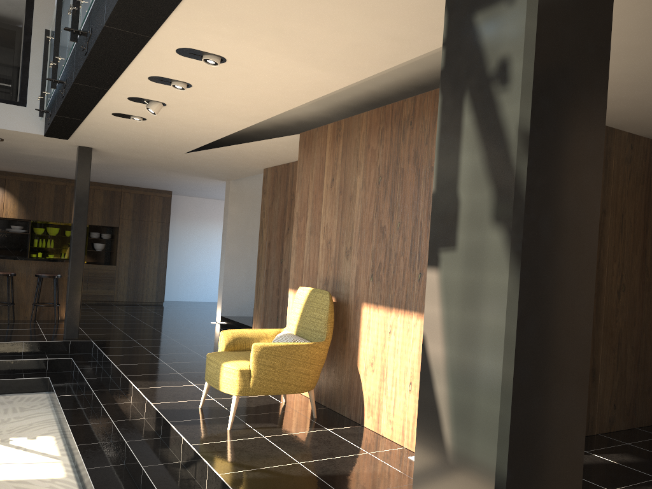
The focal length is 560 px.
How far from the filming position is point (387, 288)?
179 inches

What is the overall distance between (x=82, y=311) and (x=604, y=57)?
11.5 meters

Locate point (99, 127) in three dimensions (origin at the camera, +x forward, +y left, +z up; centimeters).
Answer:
(650, 261, 143)

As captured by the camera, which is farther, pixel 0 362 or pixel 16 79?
pixel 16 79

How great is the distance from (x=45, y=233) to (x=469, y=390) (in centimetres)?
1327

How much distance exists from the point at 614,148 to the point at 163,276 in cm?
1063

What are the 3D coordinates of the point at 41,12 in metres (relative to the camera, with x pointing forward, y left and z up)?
(7.17, 3.62, 3.05)

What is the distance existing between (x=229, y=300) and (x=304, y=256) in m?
5.16

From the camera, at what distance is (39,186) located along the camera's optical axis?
1196 cm

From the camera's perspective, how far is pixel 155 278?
13.3 m

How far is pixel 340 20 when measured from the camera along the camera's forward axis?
10.2 feet

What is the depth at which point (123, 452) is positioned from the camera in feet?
14.8

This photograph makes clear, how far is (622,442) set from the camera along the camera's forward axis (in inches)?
187

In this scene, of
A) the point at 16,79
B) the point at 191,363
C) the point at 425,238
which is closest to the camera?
the point at 425,238

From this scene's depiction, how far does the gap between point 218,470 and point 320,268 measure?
237 centimetres

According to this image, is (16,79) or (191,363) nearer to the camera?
(191,363)

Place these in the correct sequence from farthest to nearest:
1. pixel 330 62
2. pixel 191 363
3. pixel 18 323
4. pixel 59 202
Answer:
pixel 59 202
pixel 18 323
pixel 191 363
pixel 330 62

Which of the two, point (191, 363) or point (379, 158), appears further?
point (191, 363)

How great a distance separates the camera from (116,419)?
5.00m

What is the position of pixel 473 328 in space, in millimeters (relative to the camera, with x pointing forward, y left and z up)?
(785, -205, -106)

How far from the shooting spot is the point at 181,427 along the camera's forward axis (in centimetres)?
435

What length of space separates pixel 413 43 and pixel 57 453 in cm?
458

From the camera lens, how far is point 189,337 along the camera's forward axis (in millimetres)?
8768
